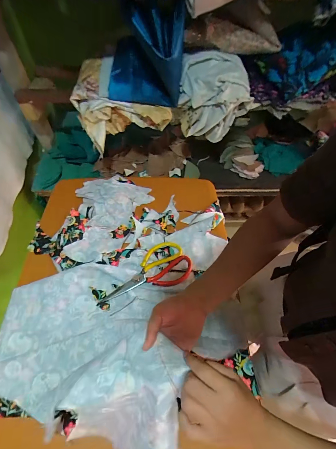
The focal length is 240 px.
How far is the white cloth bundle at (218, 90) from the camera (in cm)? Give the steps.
Edge pixels: (214, 50), (214, 143)
Physical span: about 24.9 cm
Span in the image = 143 - 50 = 93 px
Distance from the camera = focal length * physical span / span in the image = 240 * 24.9 / 93 = 64.3 cm
